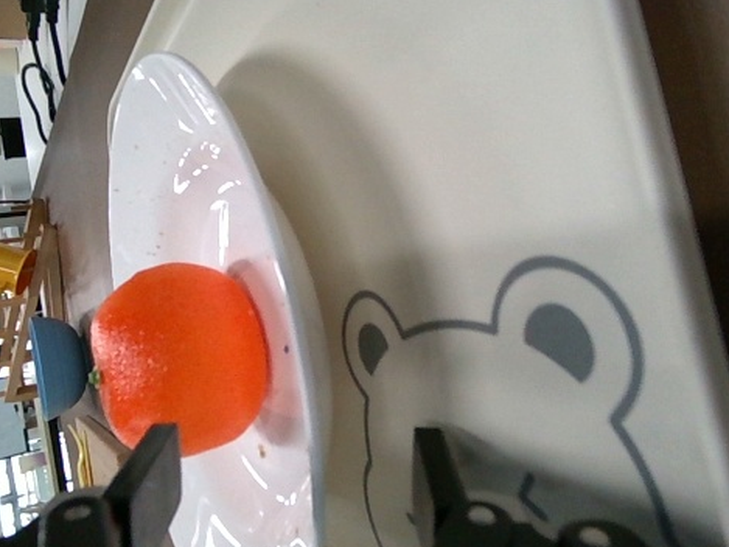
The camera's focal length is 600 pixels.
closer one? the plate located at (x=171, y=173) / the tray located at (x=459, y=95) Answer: the tray
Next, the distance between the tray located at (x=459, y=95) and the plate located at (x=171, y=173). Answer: 0.178 m
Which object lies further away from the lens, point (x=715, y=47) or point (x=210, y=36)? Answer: point (x=210, y=36)
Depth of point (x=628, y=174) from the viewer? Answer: 0.103 m
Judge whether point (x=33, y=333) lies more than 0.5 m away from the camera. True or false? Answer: true
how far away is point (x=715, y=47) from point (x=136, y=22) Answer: 0.343 m
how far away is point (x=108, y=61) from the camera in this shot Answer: 0.429 m
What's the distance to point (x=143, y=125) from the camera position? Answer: 0.259 m
